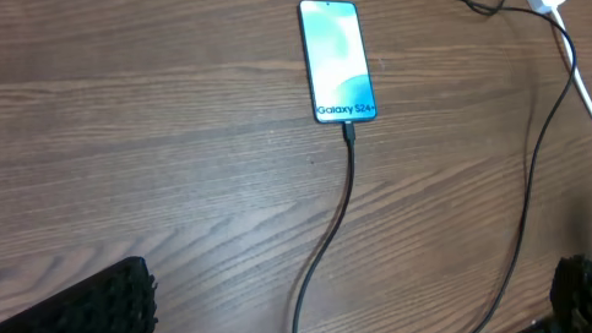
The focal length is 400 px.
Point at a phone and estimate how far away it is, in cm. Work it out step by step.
Location: (338, 75)
Endpoints: (307, 64), (366, 55)
Apparent size = √((366 − 307)² + (64 − 55)²) = 60 px
True size ≈ 7.5 cm
Depth = focal length × true size ÷ apparent size = 400 × 7.5 ÷ 60 = 50.0 cm
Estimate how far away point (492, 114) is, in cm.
54.4
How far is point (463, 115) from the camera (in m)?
0.53
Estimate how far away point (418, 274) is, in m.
0.44
